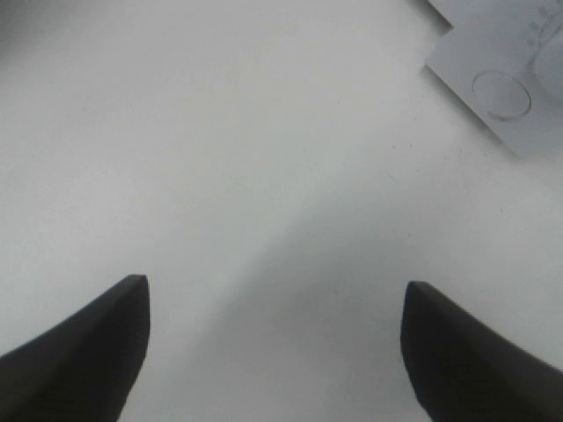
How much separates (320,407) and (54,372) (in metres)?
0.226

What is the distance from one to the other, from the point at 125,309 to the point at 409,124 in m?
0.242

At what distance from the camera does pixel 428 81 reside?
30.0 cm

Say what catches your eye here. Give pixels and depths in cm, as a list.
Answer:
- round dial (501,92): 25.6 cm

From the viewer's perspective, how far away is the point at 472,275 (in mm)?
289

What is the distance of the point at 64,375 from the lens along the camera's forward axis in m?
0.070

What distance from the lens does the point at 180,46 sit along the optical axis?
276 mm

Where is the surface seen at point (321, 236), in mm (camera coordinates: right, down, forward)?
(25, 26, 275)

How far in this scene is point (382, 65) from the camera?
29.6 centimetres

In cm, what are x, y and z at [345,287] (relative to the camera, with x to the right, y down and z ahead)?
(3.9, 5.8, 27.3)

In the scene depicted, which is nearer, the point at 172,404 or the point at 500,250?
the point at 172,404

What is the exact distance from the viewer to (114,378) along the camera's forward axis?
0.094 m

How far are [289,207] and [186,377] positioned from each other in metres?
0.116

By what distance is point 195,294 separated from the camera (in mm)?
259

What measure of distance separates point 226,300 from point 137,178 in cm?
8.9

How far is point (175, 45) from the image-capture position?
0.276 metres
